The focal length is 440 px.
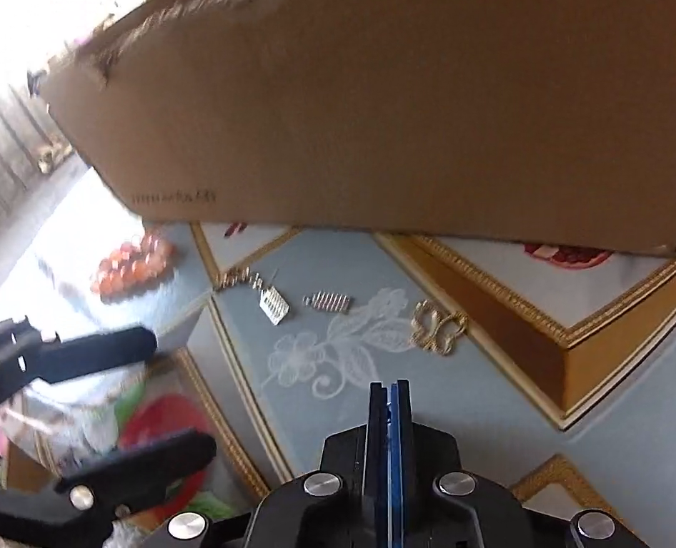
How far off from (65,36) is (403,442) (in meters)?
2.897

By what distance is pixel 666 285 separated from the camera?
133 mm

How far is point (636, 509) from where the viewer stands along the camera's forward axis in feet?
0.316

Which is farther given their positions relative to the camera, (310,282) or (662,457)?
(310,282)

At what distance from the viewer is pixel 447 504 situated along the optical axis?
71 millimetres

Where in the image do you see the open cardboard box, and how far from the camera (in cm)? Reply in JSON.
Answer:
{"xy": [419, 86], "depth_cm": 13.1}

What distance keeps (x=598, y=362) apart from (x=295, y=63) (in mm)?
146

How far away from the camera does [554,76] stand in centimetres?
10.7

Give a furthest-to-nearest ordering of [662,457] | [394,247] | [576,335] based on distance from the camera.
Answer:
[394,247]
[576,335]
[662,457]

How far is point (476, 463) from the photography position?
0.411 feet

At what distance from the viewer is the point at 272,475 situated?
0.473ft

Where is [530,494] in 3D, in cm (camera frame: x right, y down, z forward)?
(5.7, 6.7, 11.3)

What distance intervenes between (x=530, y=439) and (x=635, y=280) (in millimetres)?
74

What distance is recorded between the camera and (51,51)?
1949 mm

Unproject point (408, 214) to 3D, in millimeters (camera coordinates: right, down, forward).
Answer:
(29, -25, 183)

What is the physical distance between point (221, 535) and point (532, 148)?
138mm

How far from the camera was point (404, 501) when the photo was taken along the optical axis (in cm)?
7.4

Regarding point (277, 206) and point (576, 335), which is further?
point (277, 206)
